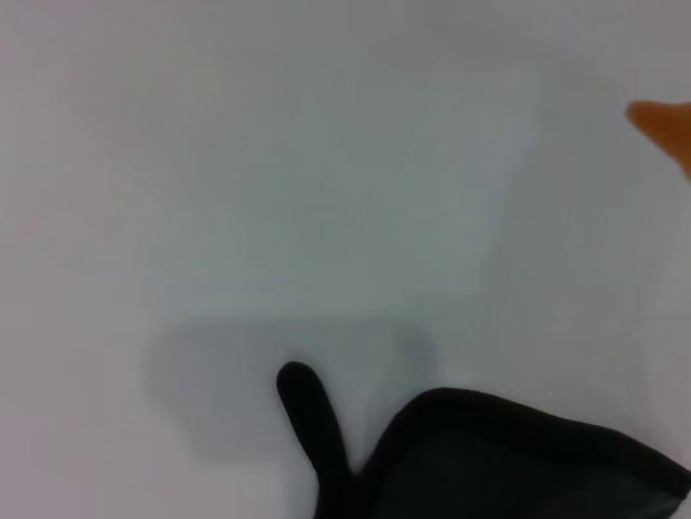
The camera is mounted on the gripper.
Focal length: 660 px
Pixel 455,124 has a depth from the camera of 10.9 in.
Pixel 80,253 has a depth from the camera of 10.6 in.
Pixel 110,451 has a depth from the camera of 9.6 in.
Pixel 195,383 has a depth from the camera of 9.9 in.
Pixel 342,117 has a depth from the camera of 11.1 in.
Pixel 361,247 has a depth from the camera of 10.3 in.
